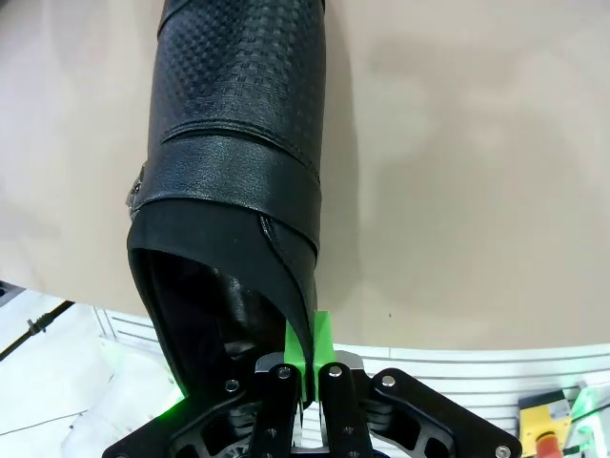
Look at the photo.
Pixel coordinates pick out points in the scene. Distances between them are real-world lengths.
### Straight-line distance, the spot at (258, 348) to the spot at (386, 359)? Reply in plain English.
The actual distance between the spot at (258, 348) and the spot at (386, 359) is close to 31.0 centimeters.

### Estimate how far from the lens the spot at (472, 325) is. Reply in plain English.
Along the camera's viewing axis, the spot at (472, 325) is 21.2 centimeters out.

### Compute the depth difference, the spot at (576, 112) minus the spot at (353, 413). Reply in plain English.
The depth of the spot at (576, 112) exceeds that of the spot at (353, 413) by 5.7 centimeters.

